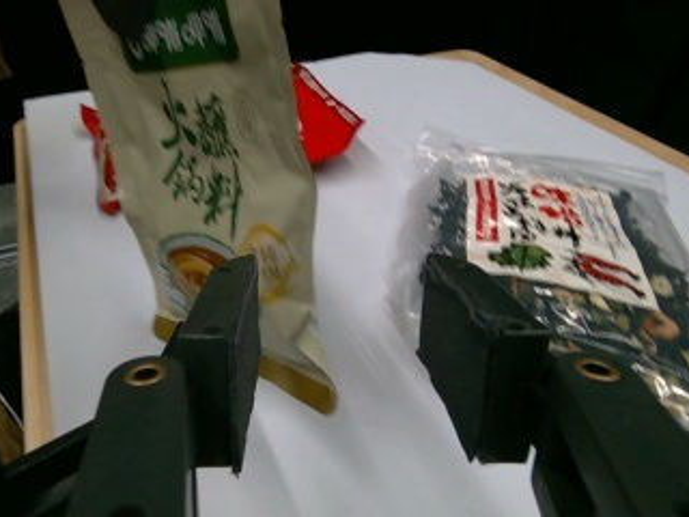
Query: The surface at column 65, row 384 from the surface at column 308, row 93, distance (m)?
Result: Roughly 0.325 metres
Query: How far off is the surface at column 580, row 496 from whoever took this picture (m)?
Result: Roughly 0.067 metres
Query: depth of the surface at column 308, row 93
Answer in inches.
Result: Roughly 17.2 inches
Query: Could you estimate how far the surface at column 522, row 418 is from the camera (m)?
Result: Roughly 0.080 metres
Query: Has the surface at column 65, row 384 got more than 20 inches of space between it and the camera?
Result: No
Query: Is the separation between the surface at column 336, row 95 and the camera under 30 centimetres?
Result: No
